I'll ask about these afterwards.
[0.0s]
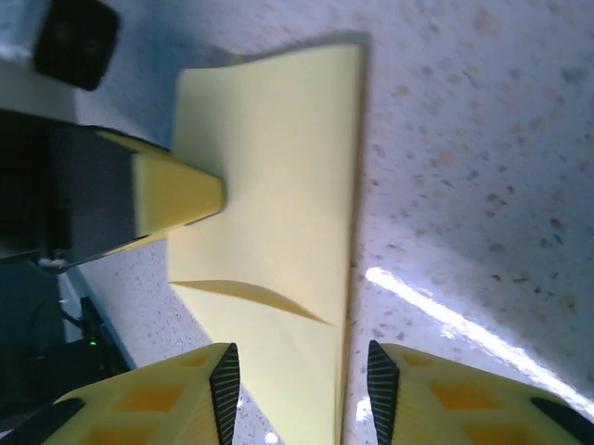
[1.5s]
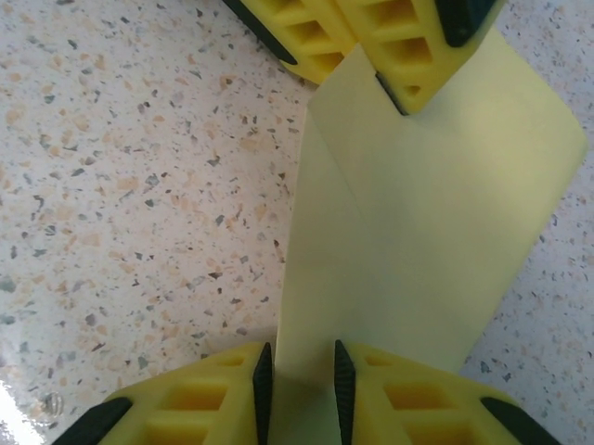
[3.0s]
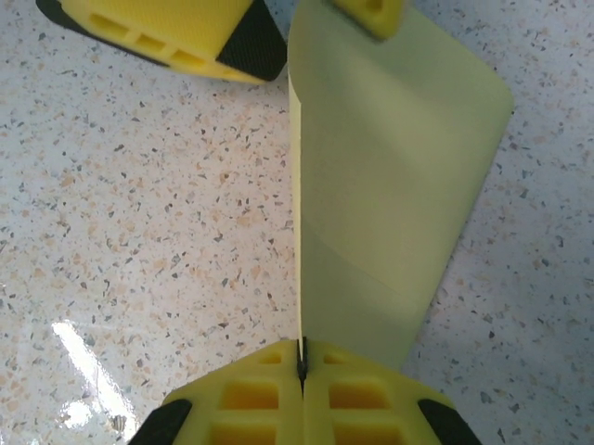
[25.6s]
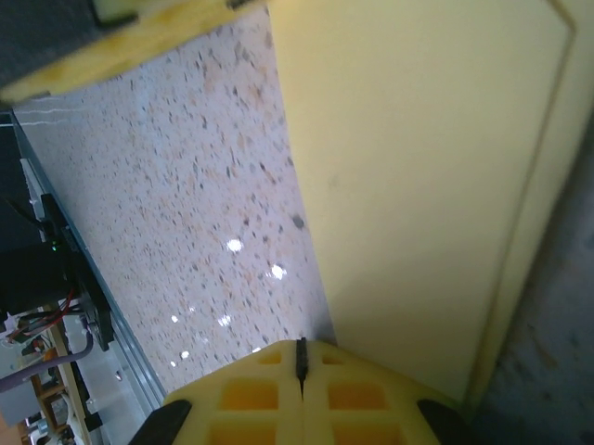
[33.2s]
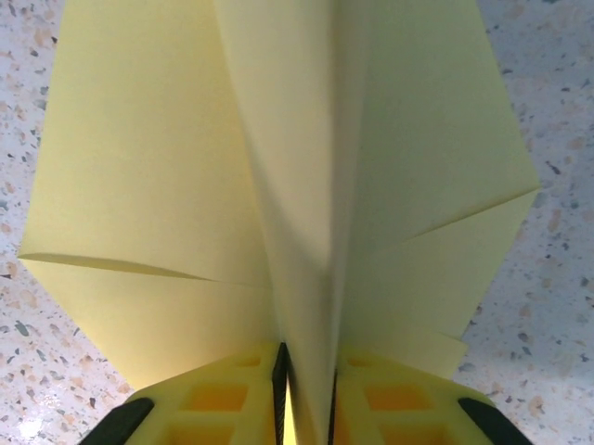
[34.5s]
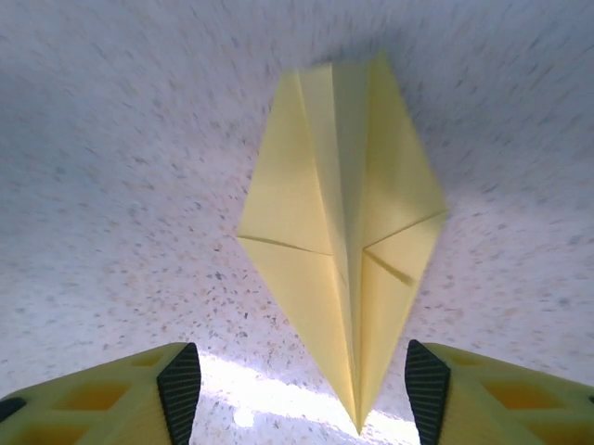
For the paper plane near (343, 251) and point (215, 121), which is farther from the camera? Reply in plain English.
Point (215, 121) is the farther one.
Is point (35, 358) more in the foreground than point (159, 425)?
no
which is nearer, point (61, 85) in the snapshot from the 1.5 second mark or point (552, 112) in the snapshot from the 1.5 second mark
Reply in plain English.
It's point (61, 85) in the snapshot from the 1.5 second mark.
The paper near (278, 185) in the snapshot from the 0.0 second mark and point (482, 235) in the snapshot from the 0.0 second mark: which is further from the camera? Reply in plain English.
The paper near (278, 185) in the snapshot from the 0.0 second mark is deeper.
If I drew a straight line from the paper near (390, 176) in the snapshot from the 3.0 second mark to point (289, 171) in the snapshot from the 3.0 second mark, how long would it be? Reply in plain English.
Roughly 40 mm in a straight line.
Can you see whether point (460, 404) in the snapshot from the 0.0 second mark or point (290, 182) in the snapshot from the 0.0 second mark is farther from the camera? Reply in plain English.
Probably point (290, 182) in the snapshot from the 0.0 second mark.
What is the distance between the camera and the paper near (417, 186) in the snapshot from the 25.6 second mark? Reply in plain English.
About 59 mm from the camera.
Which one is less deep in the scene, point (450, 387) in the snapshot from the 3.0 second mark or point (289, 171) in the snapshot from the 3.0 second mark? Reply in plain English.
Point (450, 387) in the snapshot from the 3.0 second mark.
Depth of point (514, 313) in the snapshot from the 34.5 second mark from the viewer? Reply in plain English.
Around 190 mm.
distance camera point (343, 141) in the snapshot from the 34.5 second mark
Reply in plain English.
Its depth is about 177 mm.
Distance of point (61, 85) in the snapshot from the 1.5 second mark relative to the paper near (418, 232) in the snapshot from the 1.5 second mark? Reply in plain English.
The distance is about 109 mm.
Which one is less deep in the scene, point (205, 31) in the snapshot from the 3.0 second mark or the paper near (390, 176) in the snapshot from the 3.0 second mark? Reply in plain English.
Point (205, 31) in the snapshot from the 3.0 second mark sits closer.
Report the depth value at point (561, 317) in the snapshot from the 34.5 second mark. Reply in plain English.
About 185 mm from the camera.
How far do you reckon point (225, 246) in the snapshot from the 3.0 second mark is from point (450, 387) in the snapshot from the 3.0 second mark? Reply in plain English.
Roughly 95 mm.
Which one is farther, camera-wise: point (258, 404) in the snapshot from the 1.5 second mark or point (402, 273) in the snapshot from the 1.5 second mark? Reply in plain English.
I'd go with point (402, 273) in the snapshot from the 1.5 second mark.
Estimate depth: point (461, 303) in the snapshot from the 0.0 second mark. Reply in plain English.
Maybe 107 mm.
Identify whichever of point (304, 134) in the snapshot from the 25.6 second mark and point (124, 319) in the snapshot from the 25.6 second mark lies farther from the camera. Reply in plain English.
Point (124, 319) in the snapshot from the 25.6 second mark, I'd say.
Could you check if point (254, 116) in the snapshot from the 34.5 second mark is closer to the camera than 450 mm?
yes
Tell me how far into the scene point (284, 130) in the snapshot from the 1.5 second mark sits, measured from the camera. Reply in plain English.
It's 113 mm away.
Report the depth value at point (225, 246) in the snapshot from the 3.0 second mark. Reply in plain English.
Its depth is about 139 mm.
